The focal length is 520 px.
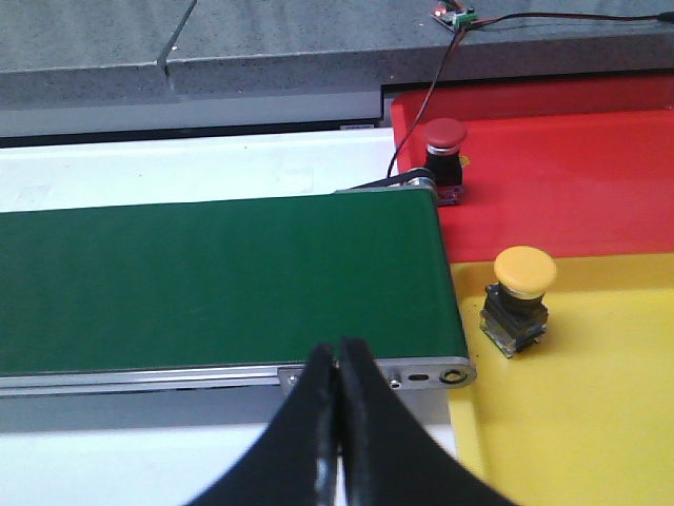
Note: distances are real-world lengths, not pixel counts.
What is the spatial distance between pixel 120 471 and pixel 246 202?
0.663 ft

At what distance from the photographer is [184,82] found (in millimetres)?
546

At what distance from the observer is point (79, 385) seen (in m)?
0.31

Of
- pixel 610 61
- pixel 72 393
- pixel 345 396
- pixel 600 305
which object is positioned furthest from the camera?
pixel 610 61

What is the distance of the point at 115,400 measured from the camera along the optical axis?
0.38 meters

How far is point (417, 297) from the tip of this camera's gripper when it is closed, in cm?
21.8

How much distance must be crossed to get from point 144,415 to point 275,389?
9.5 cm

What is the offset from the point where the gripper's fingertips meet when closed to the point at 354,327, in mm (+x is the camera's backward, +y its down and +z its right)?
(-200, 21, 10)

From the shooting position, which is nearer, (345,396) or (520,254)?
(345,396)

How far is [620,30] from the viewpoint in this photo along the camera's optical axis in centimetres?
50.6

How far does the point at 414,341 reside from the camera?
0.31 metres

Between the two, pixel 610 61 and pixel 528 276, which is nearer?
pixel 528 276

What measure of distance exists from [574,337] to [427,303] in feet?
0.42

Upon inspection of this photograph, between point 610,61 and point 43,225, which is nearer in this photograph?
point 43,225

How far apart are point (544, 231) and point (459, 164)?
0.09 meters

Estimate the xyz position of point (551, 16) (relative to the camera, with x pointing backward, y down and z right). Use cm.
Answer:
(-52.9, -22.6, 22.0)

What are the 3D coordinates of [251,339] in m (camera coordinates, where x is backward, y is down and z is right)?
(-0.316, 0.060, -0.050)

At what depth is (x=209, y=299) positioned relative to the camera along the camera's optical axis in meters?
0.34

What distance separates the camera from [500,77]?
1.776 feet

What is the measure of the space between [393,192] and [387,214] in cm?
2.5

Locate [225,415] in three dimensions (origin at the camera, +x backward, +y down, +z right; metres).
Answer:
(-0.360, 0.121, -0.074)

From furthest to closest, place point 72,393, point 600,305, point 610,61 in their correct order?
1. point 610,61
2. point 600,305
3. point 72,393

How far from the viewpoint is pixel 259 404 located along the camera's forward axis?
0.36 meters

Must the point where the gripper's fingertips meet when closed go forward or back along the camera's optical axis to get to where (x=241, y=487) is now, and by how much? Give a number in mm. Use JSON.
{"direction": "back", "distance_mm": 53}

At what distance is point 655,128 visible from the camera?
0.55 meters

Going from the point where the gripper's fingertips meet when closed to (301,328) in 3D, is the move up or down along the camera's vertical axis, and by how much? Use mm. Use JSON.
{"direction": "down", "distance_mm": 22}

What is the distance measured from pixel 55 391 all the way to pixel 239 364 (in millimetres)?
115
